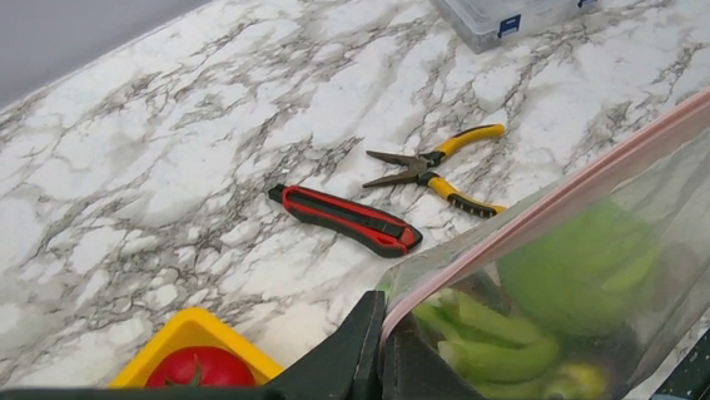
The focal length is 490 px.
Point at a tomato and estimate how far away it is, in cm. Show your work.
Position in the image: (198, 365)
Opposite edges: (156, 367), (247, 365)
Size in the image = sqrt((247 - 156)**2 + (367 - 365)**2) = 91 px
Real size ~ 6.5 cm
Distance from the camera = focal length * real size / size in the image = 490 * 6.5 / 91 = 35.0 cm
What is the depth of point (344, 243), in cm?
47.7
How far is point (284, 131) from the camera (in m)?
0.549
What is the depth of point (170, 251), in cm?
47.9
